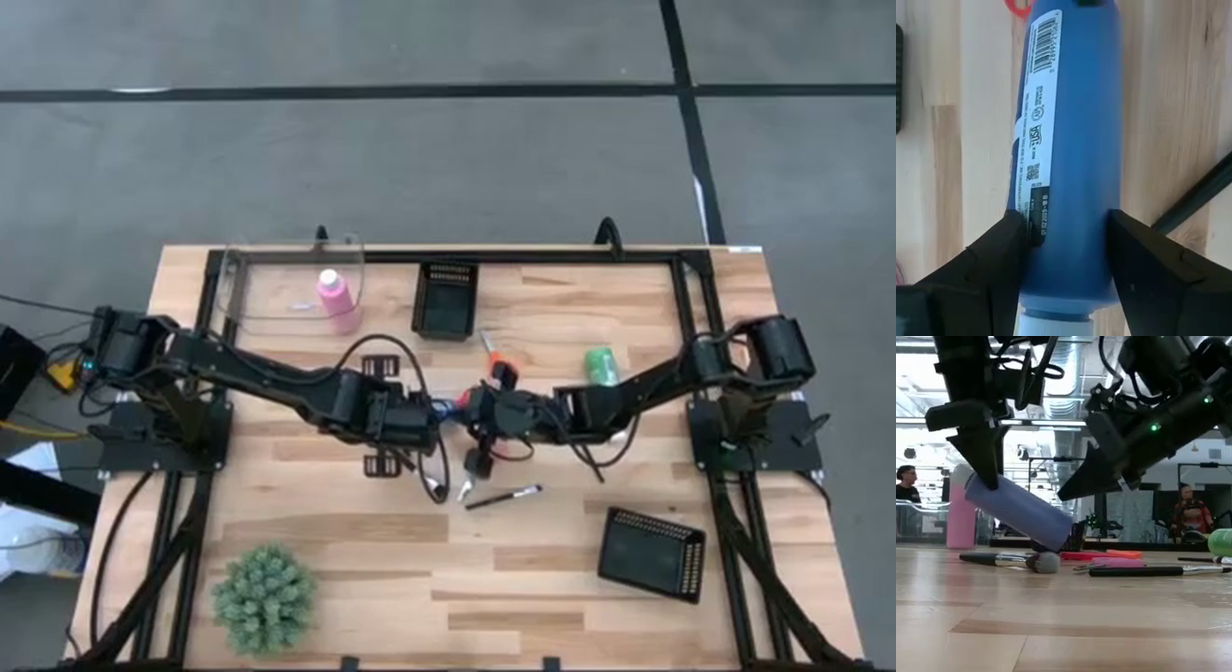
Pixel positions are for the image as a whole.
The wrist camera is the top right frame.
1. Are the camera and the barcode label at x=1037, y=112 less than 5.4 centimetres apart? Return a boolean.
False
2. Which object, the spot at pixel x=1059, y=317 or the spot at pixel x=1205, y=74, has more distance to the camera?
spot at pixel x=1205, y=74
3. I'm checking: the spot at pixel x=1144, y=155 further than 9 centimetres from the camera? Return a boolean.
True
